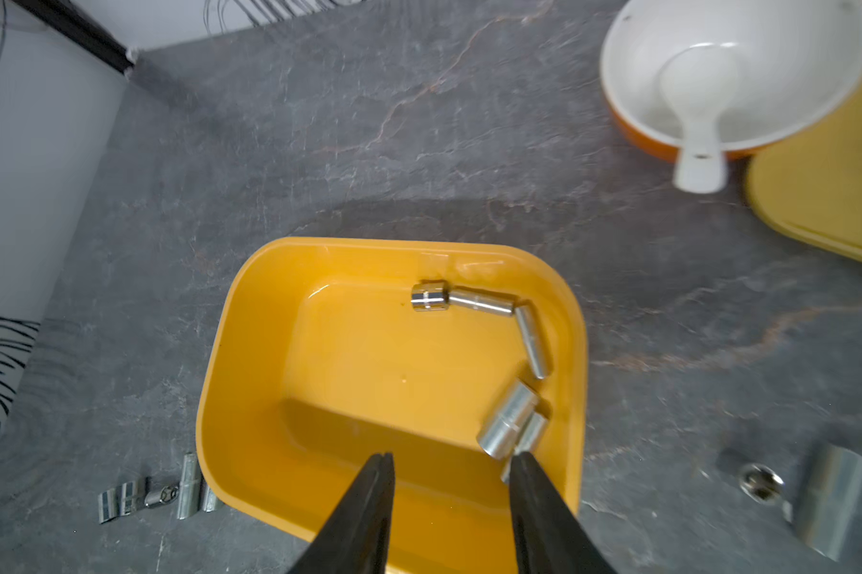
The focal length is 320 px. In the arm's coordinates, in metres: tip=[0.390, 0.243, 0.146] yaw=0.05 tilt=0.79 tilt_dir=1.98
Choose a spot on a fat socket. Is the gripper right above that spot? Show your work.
Fat socket: at (507, 420)
Where the gripper would land: (512, 423)
Offset right in the image ≈ -0.003 m
Offset up in the image ≈ 0.001 m
Image right, in the arm's axes = (cos(yaw), sin(yaw)) = (cos(0.05), sin(0.05)) = (0.999, 0.050)
Image up, in the arm's axes = (-sin(yaw), cos(yaw)) = (-0.050, 0.999)
Move = offset right × image right + offset up × image up = -0.003 × (0.999, 0.050) + 0.001 × (-0.050, 0.999) = (-0.003, 0.001) m
New position = tip + move = (0.390, 0.243) + (-0.003, 0.001) = (0.387, 0.244) m
Length of the move = √((-0.003)² + 0.001²) = 0.003 m
Lined up (within 0.02 m)? 0.003 < 0.02, so yes
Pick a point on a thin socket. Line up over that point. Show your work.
Thin socket: at (536, 430)
Where the gripper would land: (512, 423)
Offset right in the image ≈ 0.014 m
Offset up in the image ≈ -0.004 m
Image right, in the arm's axes = (cos(yaw), sin(yaw)) = (cos(0.05), sin(0.05)) = (0.999, 0.050)
Image up, in the arm's axes = (-sin(yaw), cos(yaw)) = (-0.050, 0.999)
Move = offset right × image right + offset up × image up = 0.014 × (0.999, 0.050) + (-0.004) × (-0.050, 0.999) = (0.014, -0.003) m
New position = tip + move = (0.390, 0.243) + (0.014, -0.003) = (0.404, 0.240) m
Length of the move = √(0.014² + (-0.003)²) = 0.014 m
Lined up before moving (within 0.02 m)? 0.014 < 0.02, so yes
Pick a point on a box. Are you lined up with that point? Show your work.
Box: at (238, 372)
Where the gripper would land: (512, 423)
Offset right in the image ≈ -0.198 m
Offset up in the image ≈ 0.027 m
Image right, in the arm's axes = (cos(yaw), sin(yaw)) = (cos(0.05), sin(0.05)) = (0.999, 0.050)
Image up, in the arm's axes = (-sin(yaw), cos(yaw)) = (-0.050, 0.999)
Move = offset right × image right + offset up × image up = -0.198 × (0.999, 0.050) + 0.027 × (-0.050, 0.999) = (-0.199, 0.017) m
New position = tip + move = (0.390, 0.243) + (-0.199, 0.017) = (0.191, 0.260) m
Length of the move = √((-0.199)² + 0.017²) = 0.200 m
Lined up (within 0.02 m)? 0.200 ≥ 0.02, so no
